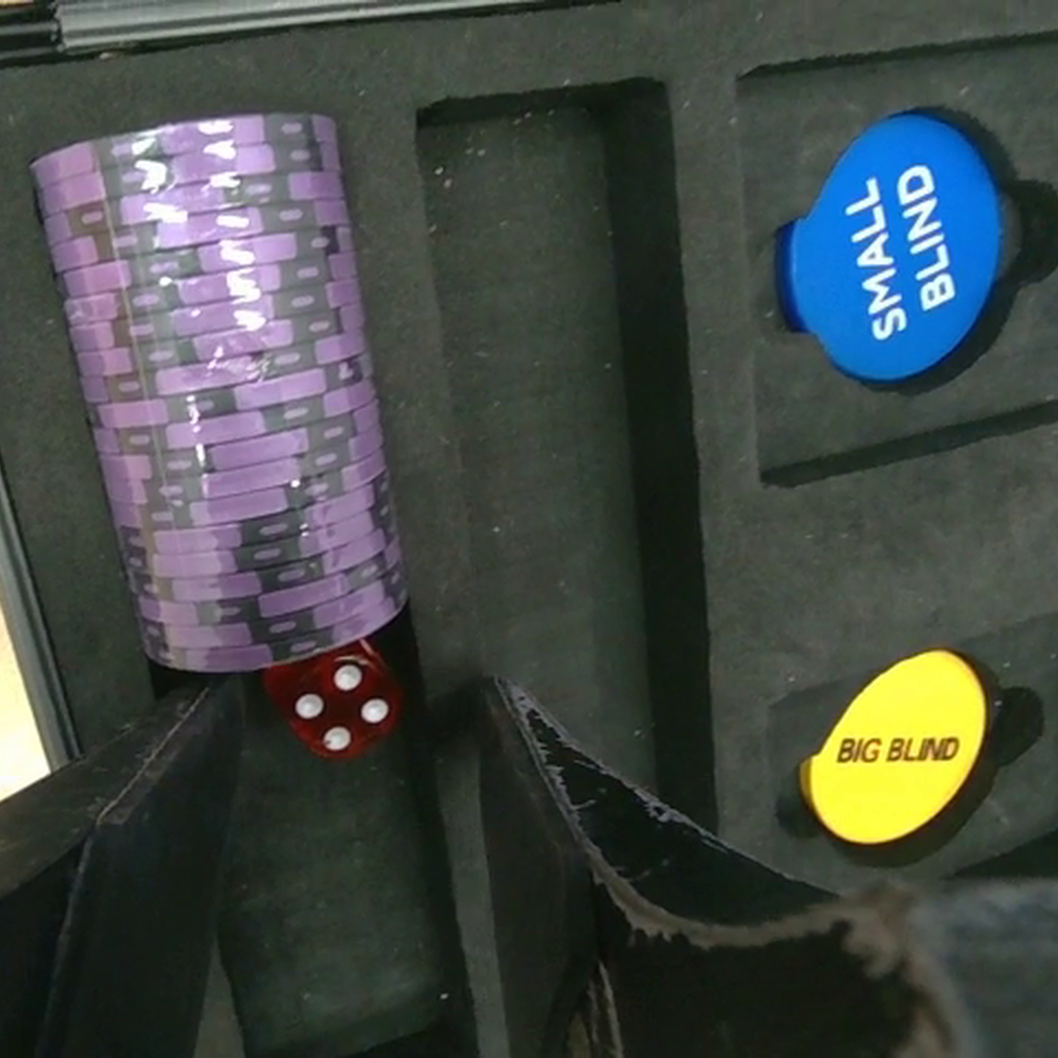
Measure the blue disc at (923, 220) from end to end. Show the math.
Physical size ~ 4.8 cm
Edges: (825, 347), (978, 151)
Size in the image = sqrt((978 - 825)**2 + (347 - 151)**2) = 249 px
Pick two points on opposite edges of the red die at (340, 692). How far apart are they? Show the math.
Physical size ~ 1.8 cm
Edges: (292, 725), (385, 663)
Size in the image = sqrt((385 - 292)**2 + (725 - 663)**2) = 112 px
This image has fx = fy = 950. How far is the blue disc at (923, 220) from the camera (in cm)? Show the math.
Distance from the camera = focal length * physical size / size in the image = 950 * 4.8 / 249 = 18.3 cm
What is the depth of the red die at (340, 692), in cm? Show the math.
Distance from the camera = focal length * physical size / size in the image = 950 * 1.8 / 112 = 15.3 cm
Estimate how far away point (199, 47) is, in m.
0.121
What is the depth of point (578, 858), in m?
0.078
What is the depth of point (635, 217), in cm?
15.7
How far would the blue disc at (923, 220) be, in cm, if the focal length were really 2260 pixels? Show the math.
Distance from the camera = focal length * physical size / size in the image = 2260 * 4.8 / 249 = 43.6 cm
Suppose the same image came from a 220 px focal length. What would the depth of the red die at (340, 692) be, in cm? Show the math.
Distance from the camera = focal length * physical size / size in the image = 220 * 1.8 / 112 = 3.5 cm
